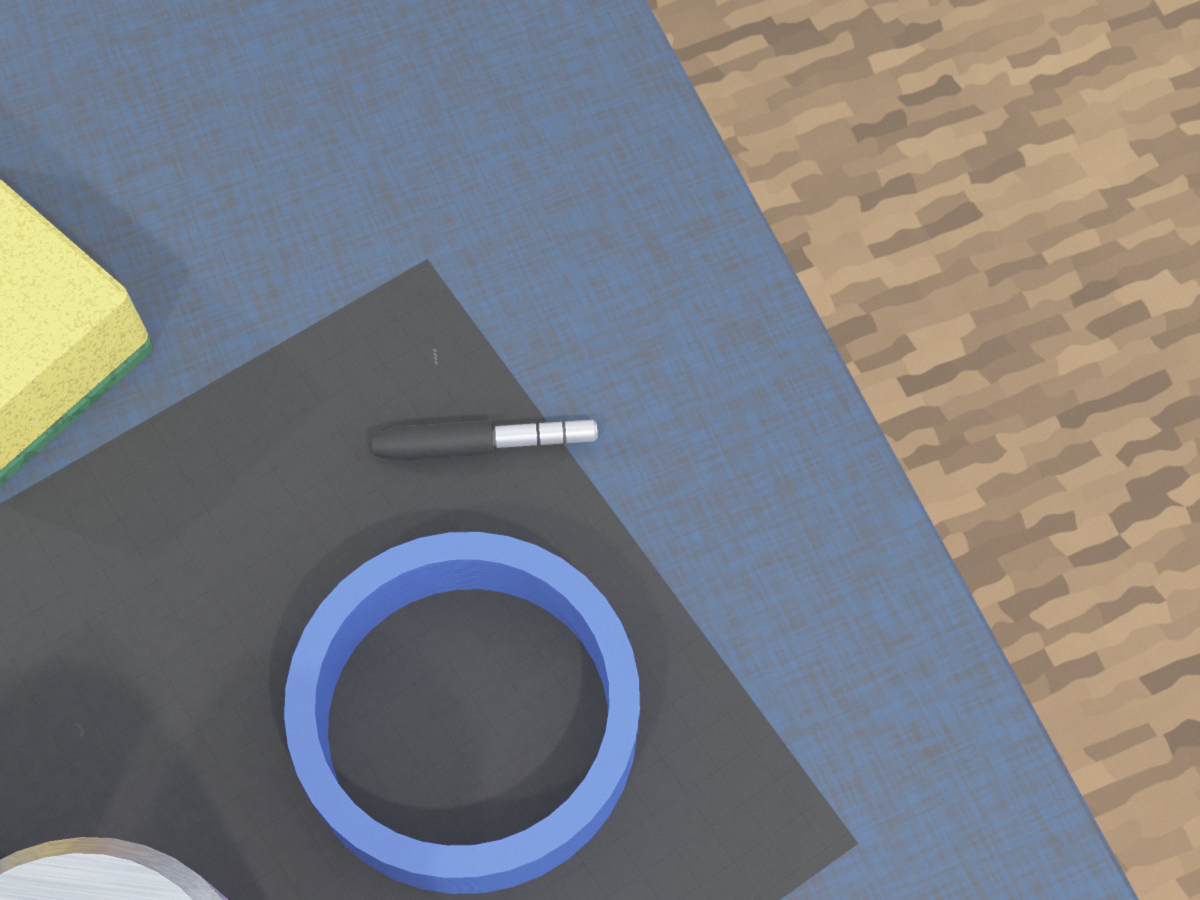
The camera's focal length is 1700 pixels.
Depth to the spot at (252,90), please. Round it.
54 centimetres
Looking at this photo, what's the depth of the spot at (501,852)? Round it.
42 centimetres
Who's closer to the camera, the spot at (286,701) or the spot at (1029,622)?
The spot at (286,701)
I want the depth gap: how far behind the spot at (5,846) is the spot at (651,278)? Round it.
7 centimetres
